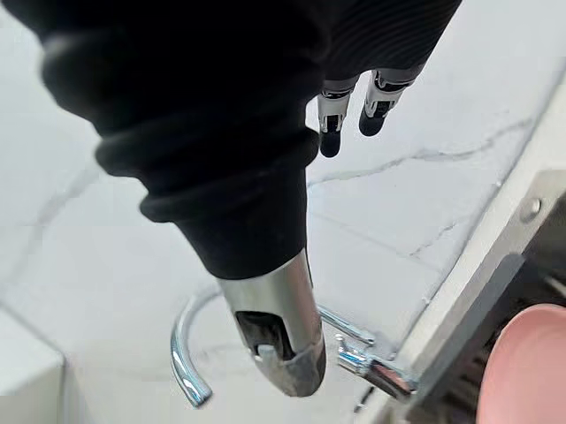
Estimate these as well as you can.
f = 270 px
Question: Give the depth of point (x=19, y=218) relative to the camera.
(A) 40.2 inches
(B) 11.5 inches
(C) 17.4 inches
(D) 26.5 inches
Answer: D

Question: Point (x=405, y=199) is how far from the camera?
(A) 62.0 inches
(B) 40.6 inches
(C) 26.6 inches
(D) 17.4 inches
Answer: D

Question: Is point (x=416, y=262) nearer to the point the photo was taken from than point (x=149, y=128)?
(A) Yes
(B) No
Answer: B

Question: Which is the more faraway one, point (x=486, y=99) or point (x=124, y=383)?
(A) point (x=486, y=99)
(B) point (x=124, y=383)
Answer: B

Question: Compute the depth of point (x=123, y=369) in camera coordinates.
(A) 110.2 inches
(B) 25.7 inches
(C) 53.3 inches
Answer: B

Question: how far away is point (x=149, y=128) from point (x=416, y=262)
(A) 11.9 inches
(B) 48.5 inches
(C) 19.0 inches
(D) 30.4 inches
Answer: C

